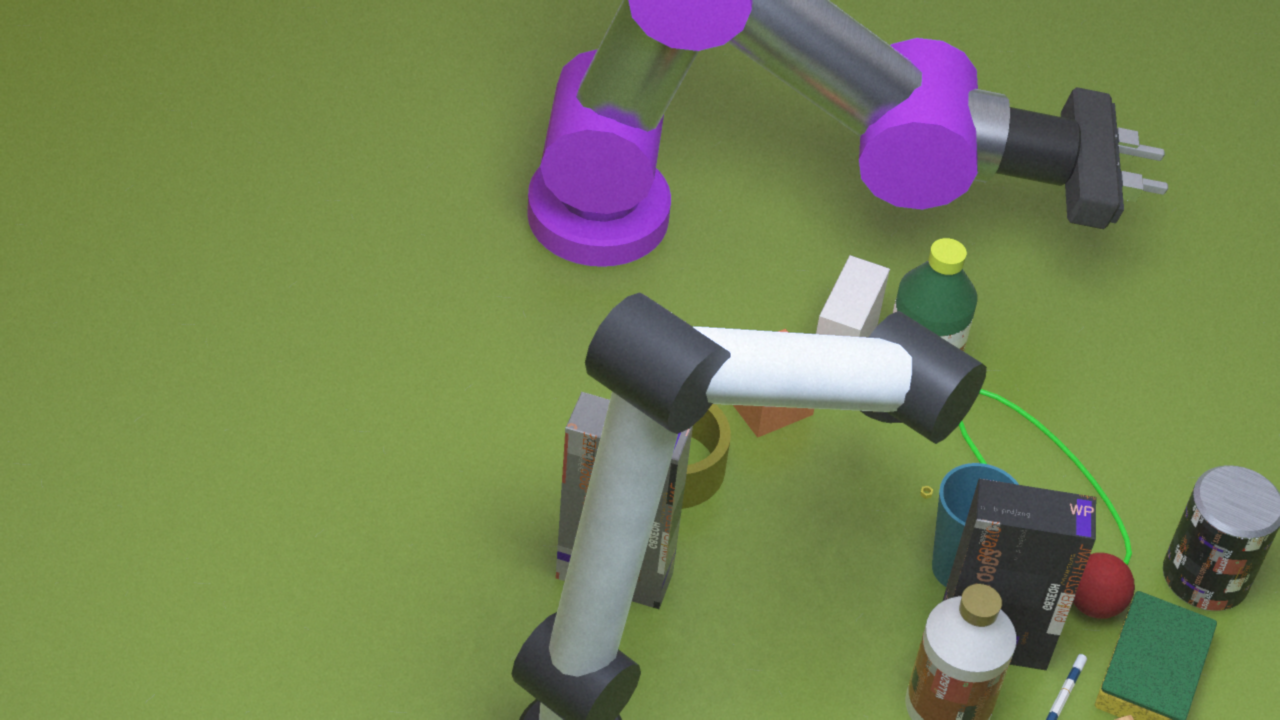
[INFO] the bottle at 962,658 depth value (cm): 163
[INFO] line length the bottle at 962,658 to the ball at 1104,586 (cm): 19
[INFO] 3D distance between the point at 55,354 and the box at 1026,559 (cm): 86
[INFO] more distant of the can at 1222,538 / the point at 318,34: point at 318,34
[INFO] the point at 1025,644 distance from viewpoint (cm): 174
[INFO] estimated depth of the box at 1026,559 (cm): 166
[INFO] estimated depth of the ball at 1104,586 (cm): 176
